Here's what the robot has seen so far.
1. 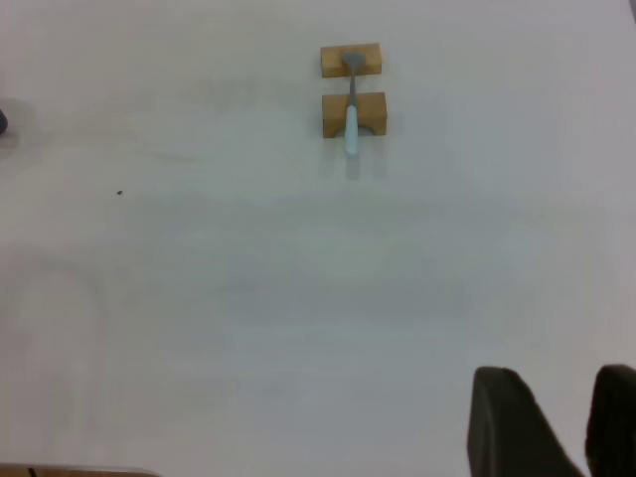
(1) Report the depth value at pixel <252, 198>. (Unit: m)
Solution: 0.556 metres.
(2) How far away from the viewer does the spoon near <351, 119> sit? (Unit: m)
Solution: 0.550 metres.
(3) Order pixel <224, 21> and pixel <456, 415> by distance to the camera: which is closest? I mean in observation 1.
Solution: Pixel <456, 415>.
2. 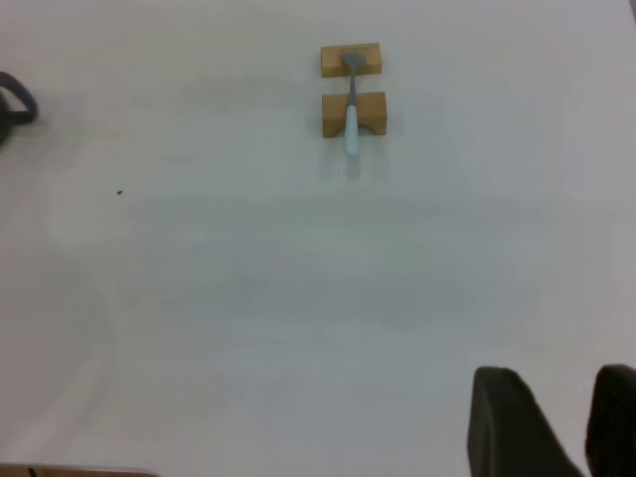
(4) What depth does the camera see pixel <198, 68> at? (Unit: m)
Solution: 0.635 metres.
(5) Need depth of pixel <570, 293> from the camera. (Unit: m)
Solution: 0.505 metres.
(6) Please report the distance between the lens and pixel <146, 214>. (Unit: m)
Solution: 0.550 metres.
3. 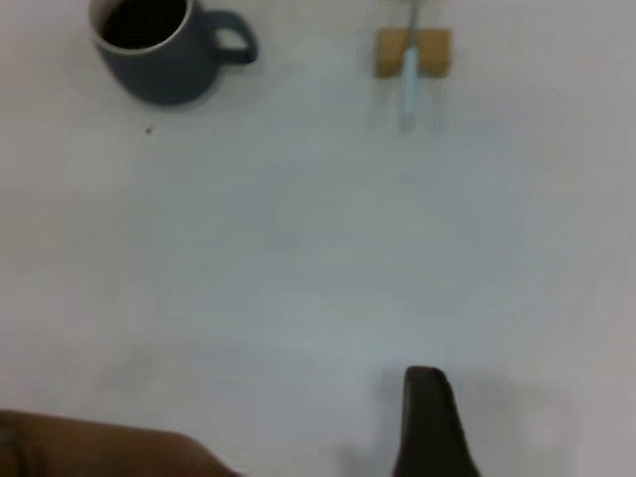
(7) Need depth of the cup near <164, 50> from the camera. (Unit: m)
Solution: 0.449 metres.
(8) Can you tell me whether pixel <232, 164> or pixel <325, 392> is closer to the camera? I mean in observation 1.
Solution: Pixel <325, 392>.
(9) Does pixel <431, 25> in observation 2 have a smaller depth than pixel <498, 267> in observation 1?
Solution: Nope.
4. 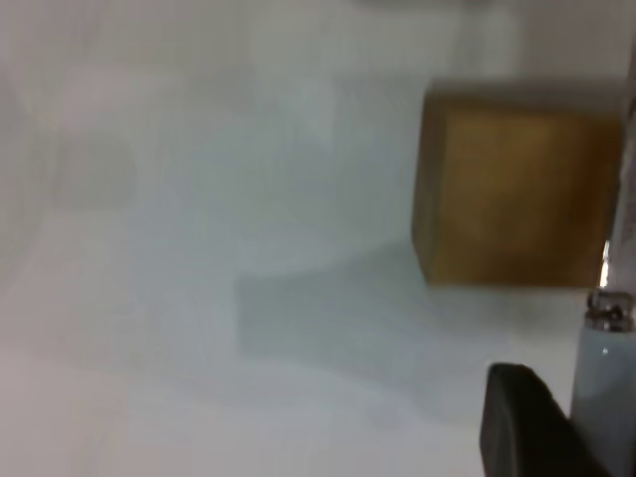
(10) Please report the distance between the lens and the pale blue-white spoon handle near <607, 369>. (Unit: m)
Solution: 0.106 metres.
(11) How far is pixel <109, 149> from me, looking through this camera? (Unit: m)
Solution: 0.138 metres.
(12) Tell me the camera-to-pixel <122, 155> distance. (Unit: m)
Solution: 0.138 metres.
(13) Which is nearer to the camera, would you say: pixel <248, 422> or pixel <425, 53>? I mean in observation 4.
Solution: Pixel <425, 53>.
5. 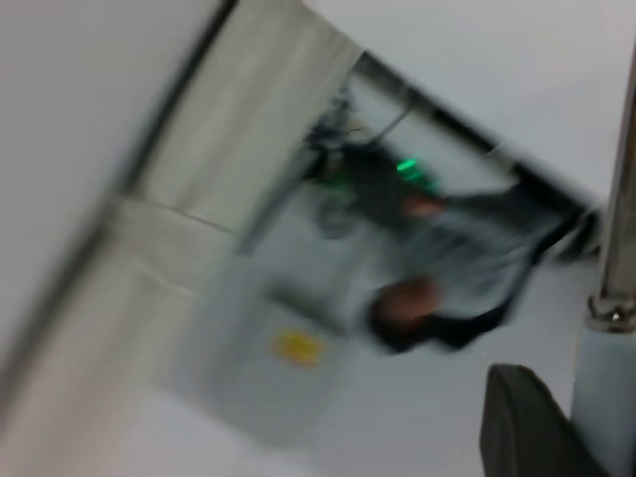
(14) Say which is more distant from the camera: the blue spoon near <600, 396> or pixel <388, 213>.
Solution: Pixel <388, 213>.
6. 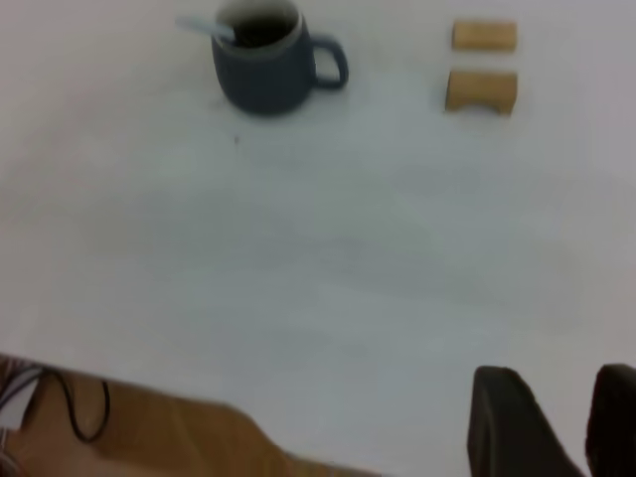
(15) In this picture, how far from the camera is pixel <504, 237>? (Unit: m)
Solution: 0.513 metres.
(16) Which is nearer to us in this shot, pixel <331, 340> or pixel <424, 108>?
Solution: Pixel <331, 340>.
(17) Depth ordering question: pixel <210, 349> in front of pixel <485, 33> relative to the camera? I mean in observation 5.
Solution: Nope.
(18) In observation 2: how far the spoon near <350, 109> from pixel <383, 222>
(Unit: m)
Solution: 0.109 metres.
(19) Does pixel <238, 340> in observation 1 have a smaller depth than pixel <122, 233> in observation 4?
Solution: Nope.
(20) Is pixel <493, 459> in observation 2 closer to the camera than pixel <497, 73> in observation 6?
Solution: Yep.
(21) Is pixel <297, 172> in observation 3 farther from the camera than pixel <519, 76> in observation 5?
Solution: Nope.
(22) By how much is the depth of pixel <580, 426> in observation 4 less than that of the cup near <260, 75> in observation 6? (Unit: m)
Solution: 0.408 metres.
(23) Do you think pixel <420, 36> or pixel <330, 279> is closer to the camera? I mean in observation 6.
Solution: Pixel <330, 279>.
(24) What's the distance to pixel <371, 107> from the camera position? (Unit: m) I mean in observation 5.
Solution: 1.346 metres.
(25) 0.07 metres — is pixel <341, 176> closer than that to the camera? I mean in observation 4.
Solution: Nope.
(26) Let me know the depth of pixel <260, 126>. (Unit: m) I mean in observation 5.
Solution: 0.827 metres.
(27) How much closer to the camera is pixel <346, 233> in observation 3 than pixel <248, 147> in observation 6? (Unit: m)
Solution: 0.079 metres.
